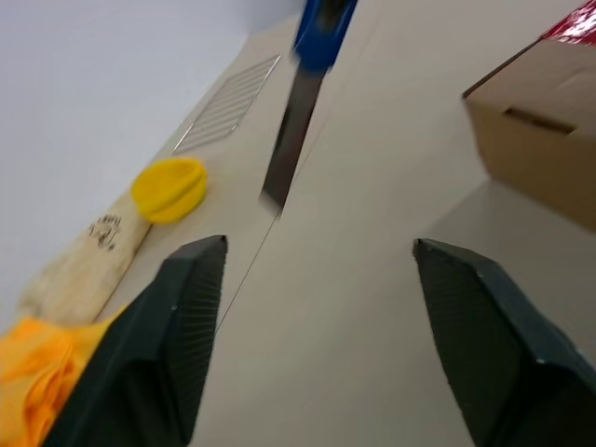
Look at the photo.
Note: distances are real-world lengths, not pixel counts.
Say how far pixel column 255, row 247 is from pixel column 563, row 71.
It's about 244 mm.

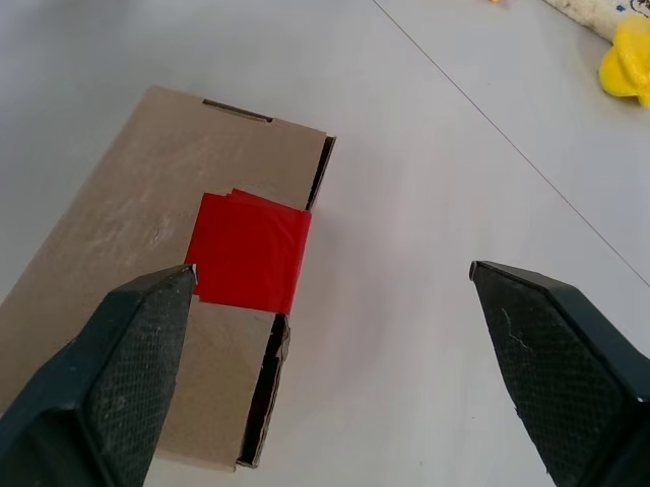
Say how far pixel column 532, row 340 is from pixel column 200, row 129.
It's about 145 mm.

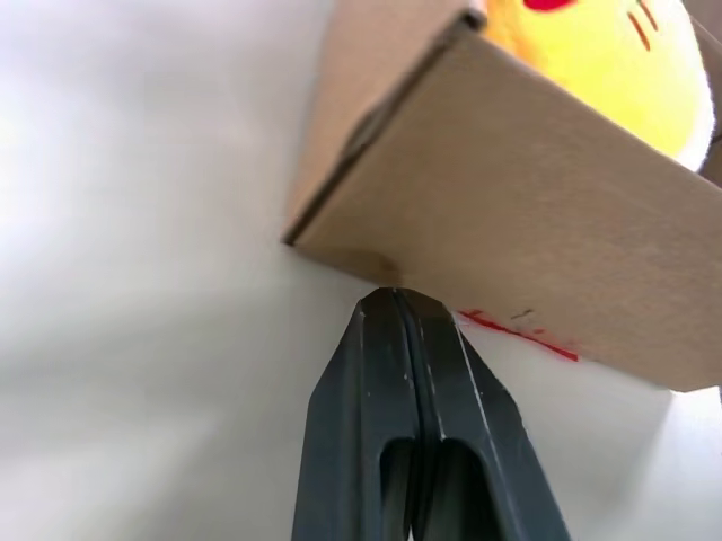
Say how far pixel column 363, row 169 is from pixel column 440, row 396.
It's about 35 mm.

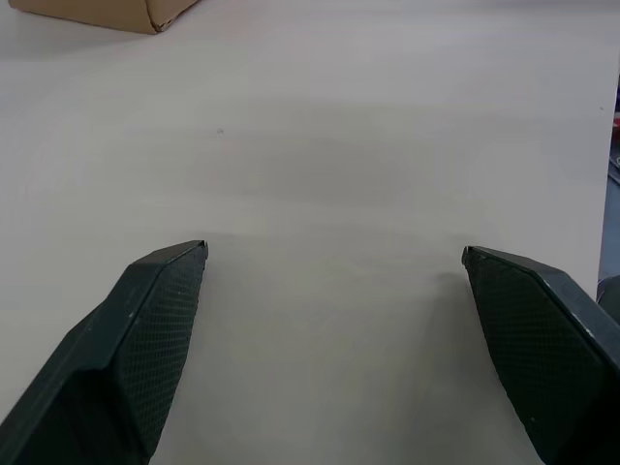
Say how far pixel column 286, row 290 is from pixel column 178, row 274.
It's about 31 mm.

